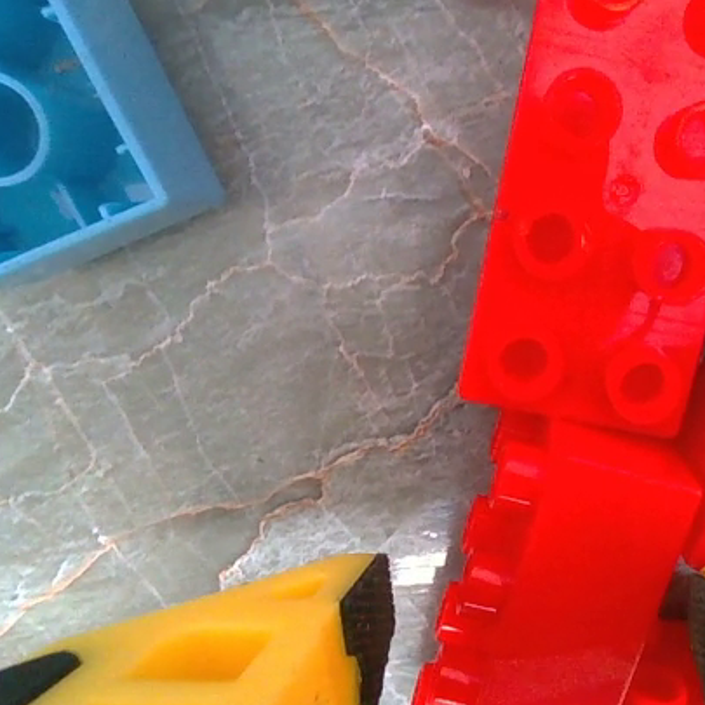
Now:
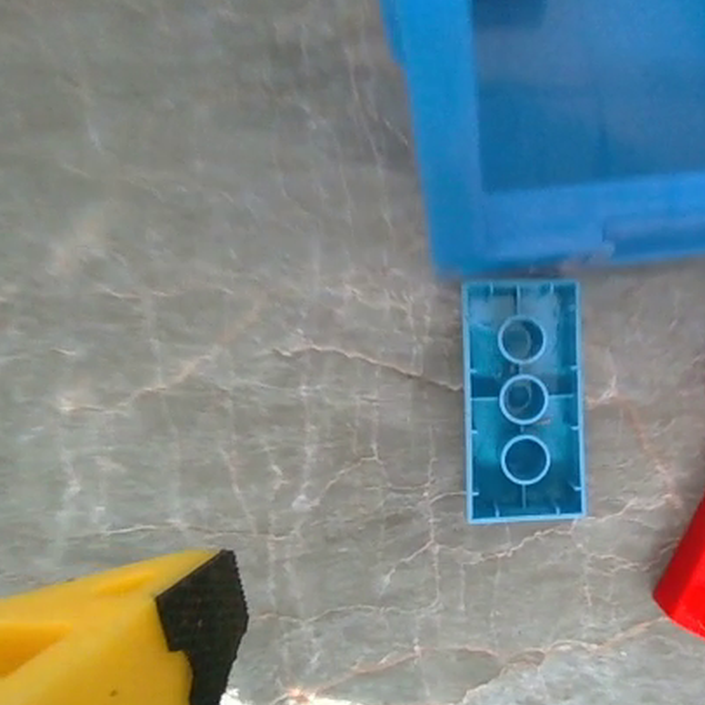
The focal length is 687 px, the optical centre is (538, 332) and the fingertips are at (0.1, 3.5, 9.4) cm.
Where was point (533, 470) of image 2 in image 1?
[22, 155]
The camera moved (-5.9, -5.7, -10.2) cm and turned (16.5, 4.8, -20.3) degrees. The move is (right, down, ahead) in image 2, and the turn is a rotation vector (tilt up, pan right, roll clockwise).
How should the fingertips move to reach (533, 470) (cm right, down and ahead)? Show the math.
Match in image 1: (22, 155)
Lens distortion: small
With the camera's turn undone = (22, 155) rotated by (-16.5, -4.8, 20.3) degrees = (28, 173)
Parallax in x = 28 − 533 = -505 px
Pixels from centre = 28 − 538 = -510 px
Depth = (focal length × move right − pixels from centre × move ahead) ÷ parallax = (687 × (-5.9) − (-510) × (-10.2)) ÷ (-505) = (-4053.3 − 5202) ÷ (-505) = -9255.3 ÷ (-505) = 18.3 cm
Right of the camera = (x − centre x) × depth ÷ focal length = (533 − 538) × 18.3 ÷ 687 = -0.1 cm
Down from the camera = (y − centre y) × depth ÷ focal length = (470 − 332) × 18.3 ÷ 687 = 3.7 cm
From the fingertips = (right, down, depth) − fingertips = (-0.1, 3.7, 18.3) − (0.1, 3.5, 9.4) = (-0.2, 0.2, 8.9) cm
Between the fingers? no
